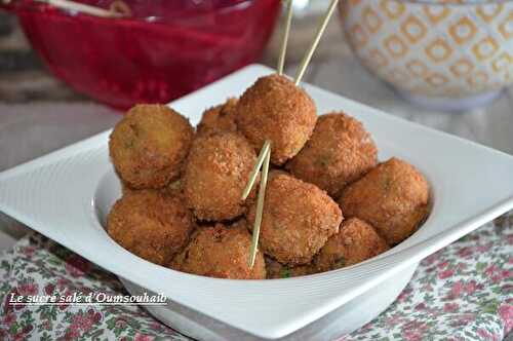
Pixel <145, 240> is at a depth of 51.5 cm.
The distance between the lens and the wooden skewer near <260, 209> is 48.8 cm.
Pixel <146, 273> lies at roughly 47.3 cm from the camera.
